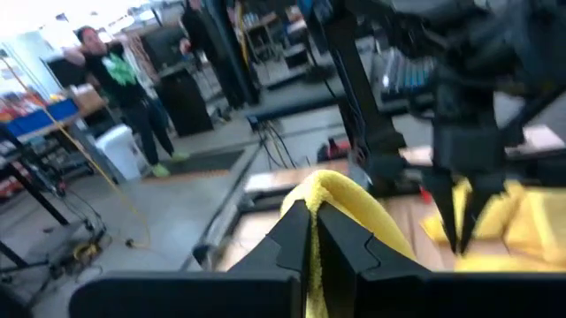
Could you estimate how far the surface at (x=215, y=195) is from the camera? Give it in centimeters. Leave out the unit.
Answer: 267.7
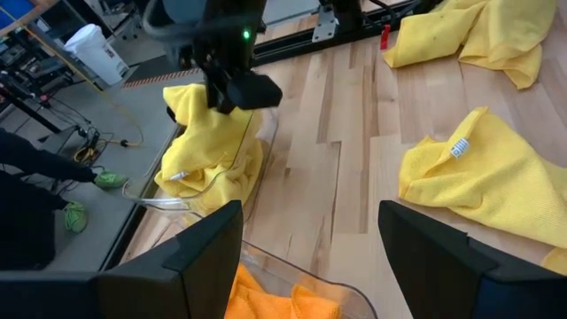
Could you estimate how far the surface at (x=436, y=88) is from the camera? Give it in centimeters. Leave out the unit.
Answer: 44.3
